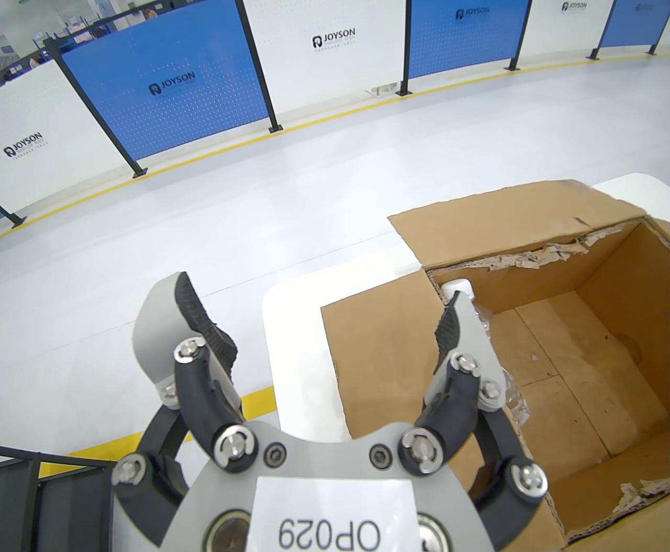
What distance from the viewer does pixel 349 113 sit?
2.494 m

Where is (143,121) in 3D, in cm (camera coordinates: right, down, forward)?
(-162.0, -143.3, 212.5)

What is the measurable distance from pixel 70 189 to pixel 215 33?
2.004 metres

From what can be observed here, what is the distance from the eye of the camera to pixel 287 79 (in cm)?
222.7

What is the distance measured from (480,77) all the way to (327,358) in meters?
3.701

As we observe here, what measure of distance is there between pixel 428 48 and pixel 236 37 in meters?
1.781

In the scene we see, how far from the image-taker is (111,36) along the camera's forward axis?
5.423ft

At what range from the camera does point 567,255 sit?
0.277 metres

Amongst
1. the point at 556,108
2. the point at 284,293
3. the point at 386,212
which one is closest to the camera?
the point at 284,293

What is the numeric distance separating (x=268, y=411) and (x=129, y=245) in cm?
156.5

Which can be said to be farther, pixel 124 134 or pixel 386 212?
pixel 124 134

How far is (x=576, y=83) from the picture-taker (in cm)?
230.8

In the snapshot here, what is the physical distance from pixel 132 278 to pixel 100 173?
1659 millimetres

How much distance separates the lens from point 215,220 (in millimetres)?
1721

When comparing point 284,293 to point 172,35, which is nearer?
point 284,293

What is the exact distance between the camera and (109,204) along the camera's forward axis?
211.5 centimetres

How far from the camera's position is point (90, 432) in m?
0.980

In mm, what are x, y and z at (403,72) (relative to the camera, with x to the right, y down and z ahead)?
(788, -2111, 2422)

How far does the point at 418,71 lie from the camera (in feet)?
7.975

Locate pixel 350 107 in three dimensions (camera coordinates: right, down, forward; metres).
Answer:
(0.259, -1.801, 2.541)

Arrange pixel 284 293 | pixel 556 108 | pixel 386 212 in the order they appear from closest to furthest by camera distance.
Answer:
pixel 284 293 < pixel 386 212 < pixel 556 108

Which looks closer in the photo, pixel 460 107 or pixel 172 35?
pixel 172 35

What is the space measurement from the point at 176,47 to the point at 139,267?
178.6cm
